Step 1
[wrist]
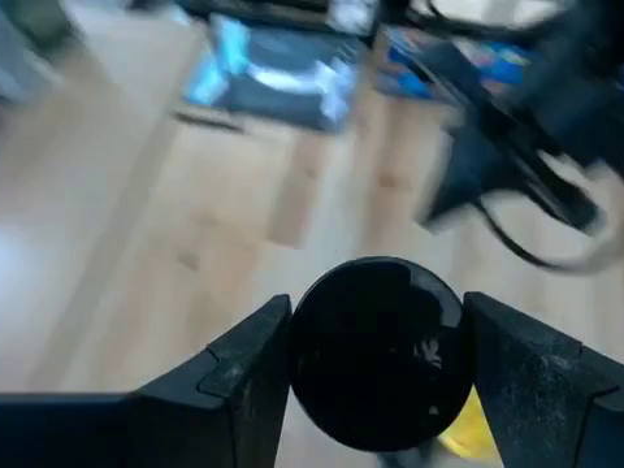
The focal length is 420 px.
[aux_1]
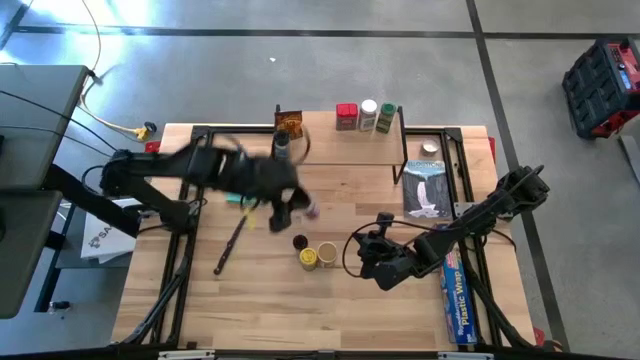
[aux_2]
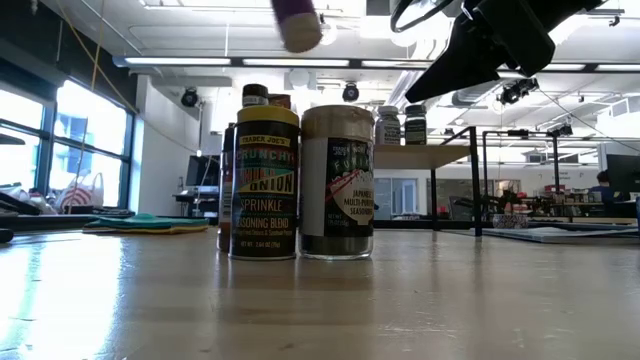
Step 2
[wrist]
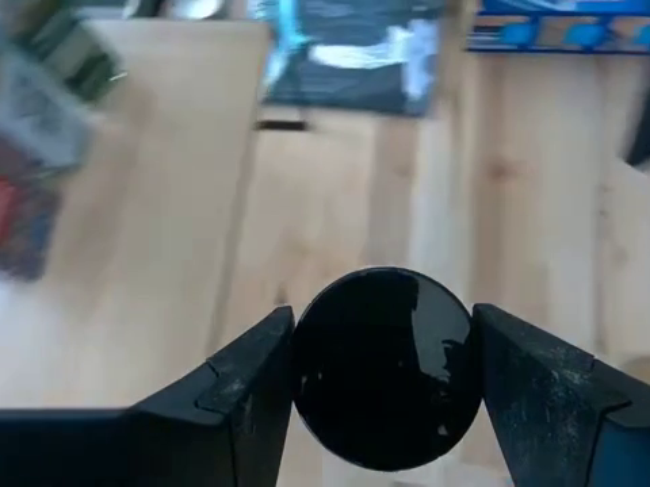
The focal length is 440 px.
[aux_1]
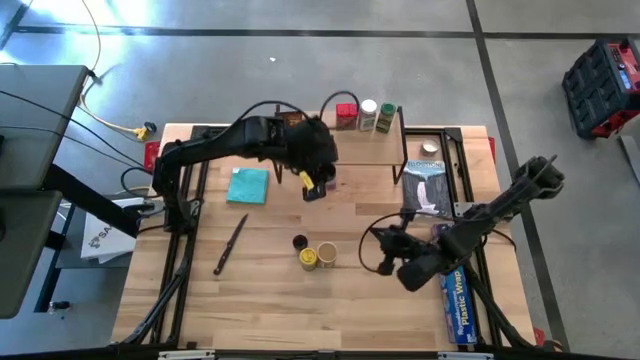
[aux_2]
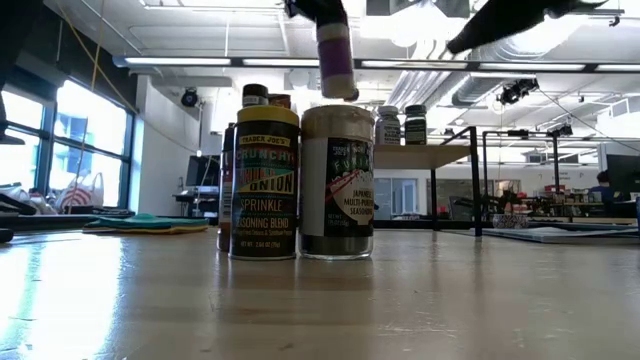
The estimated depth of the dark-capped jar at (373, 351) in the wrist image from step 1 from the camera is 9.4 cm.
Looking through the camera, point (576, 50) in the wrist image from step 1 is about 25.5 cm away.
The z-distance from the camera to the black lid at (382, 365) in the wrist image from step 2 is 9.4 cm.
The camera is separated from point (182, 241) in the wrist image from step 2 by 28.2 cm.
